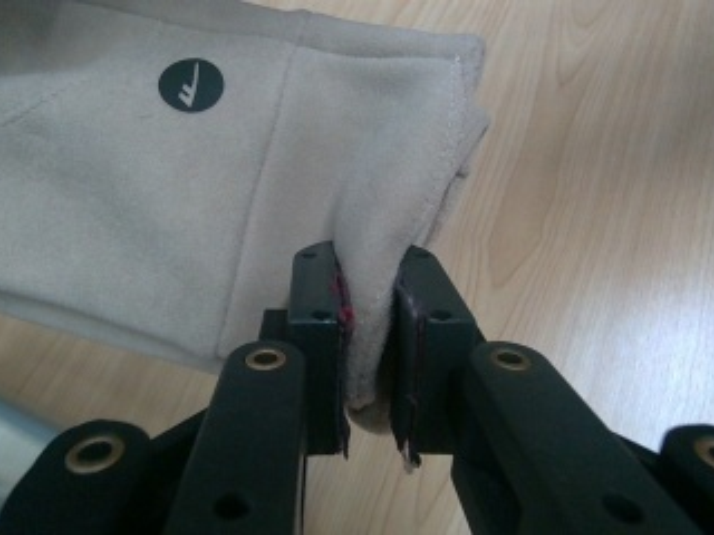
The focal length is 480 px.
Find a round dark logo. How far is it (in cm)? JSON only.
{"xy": [190, 79], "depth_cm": 14.0}
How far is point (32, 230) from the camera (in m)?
0.125
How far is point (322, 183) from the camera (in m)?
0.118
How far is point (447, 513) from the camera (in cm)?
18.9
